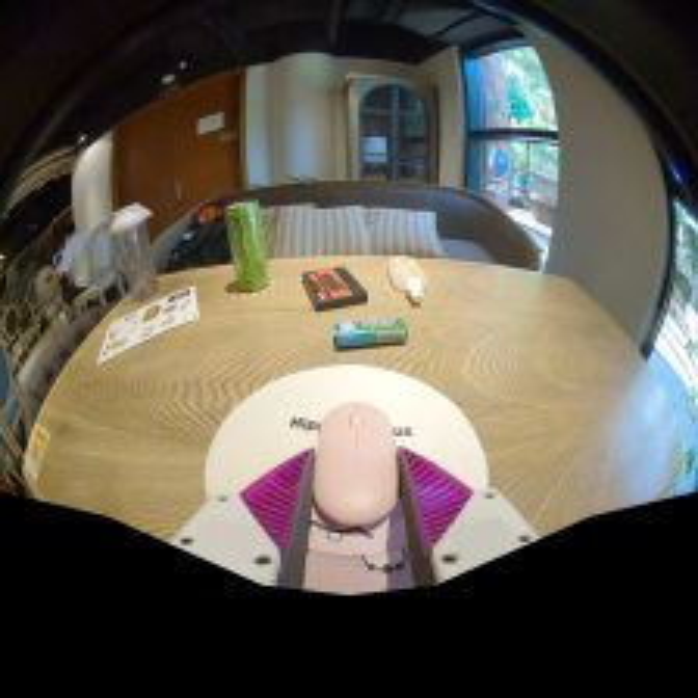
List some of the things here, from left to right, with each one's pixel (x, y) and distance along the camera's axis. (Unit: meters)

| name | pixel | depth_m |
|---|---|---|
| sticker sheet | [172, 310] | 0.408 |
| green can | [244, 219] | 0.364 |
| striped pillow | [269, 216] | 1.249 |
| white round placemat | [282, 419] | 0.234 |
| black red cassette tape | [328, 288] | 0.405 |
| striped pillow | [331, 229] | 1.127 |
| striped pillow | [391, 232] | 1.119 |
| white orange bottle | [406, 275] | 0.426 |
| gray sofa | [472, 229] | 1.263 |

